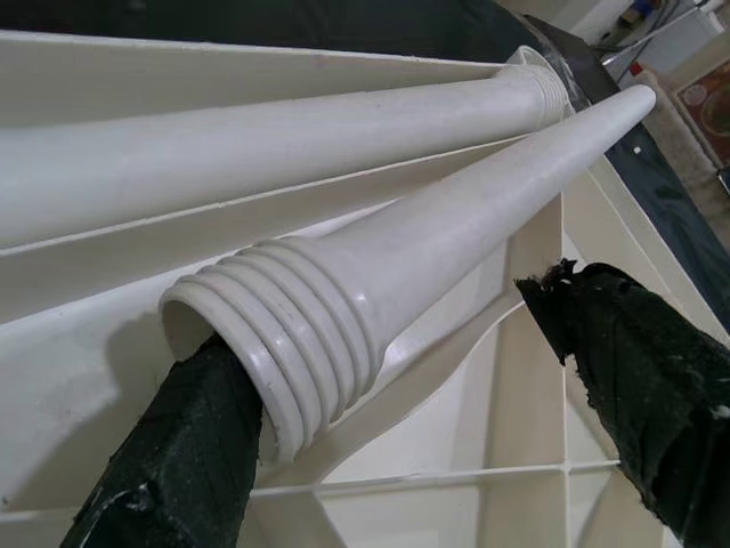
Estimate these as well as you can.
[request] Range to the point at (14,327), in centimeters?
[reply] 10.4
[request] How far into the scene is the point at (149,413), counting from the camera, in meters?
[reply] 0.066
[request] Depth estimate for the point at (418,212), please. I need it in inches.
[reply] 4.6
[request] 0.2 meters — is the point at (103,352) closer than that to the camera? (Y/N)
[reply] Y
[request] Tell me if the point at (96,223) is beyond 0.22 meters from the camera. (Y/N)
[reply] N
